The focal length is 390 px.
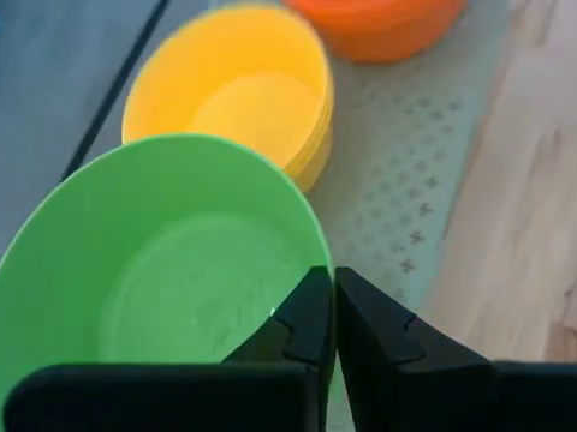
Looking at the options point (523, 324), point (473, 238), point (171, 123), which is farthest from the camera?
point (473, 238)

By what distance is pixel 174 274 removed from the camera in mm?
174

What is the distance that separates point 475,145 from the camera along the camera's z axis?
354 millimetres

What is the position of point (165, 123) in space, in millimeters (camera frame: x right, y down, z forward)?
(-83, -63, 265)

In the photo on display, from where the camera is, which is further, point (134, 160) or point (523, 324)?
point (523, 324)

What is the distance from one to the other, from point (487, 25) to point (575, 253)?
190 mm

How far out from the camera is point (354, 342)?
82mm

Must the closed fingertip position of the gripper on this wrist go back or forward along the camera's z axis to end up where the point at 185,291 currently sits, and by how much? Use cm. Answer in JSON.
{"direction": "forward", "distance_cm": 6.3}

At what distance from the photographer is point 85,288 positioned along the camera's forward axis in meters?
0.17

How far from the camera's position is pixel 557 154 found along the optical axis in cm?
32.6

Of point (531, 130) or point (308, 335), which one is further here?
point (531, 130)

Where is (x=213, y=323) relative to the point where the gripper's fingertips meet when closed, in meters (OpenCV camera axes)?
(-0.044, 0.025, 0.056)

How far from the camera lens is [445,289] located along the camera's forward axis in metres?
0.33

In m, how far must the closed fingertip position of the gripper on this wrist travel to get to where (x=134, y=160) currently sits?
0.09

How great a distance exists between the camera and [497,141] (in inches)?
13.70

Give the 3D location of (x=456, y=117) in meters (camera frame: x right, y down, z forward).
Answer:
(0.114, -0.067, 0.261)

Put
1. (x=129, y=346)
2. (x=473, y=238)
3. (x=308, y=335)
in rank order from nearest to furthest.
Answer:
(x=308, y=335), (x=129, y=346), (x=473, y=238)

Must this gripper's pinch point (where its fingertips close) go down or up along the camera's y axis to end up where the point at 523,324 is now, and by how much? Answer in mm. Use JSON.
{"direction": "down", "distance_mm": 65}

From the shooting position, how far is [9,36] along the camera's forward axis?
246.3cm

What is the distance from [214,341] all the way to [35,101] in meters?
2.51

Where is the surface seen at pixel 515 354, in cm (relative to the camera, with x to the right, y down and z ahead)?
(17.5, 10.7, 29.3)

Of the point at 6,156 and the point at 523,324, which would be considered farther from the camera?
the point at 6,156

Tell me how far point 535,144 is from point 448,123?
13.2cm

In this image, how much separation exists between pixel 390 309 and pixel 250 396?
0.160ft

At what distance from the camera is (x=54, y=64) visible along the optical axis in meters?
2.21

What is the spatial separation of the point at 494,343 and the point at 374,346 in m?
0.29

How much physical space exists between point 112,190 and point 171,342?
0.226ft
